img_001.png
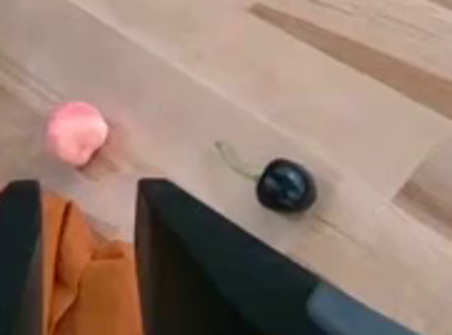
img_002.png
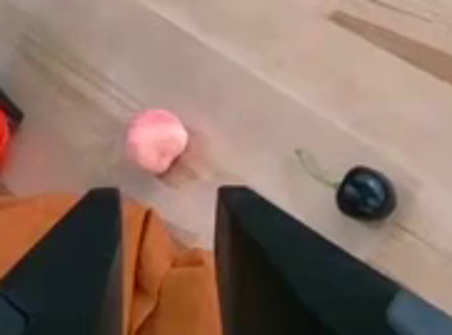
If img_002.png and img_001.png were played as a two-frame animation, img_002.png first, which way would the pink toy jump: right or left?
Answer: left
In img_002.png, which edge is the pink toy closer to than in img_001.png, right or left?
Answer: right
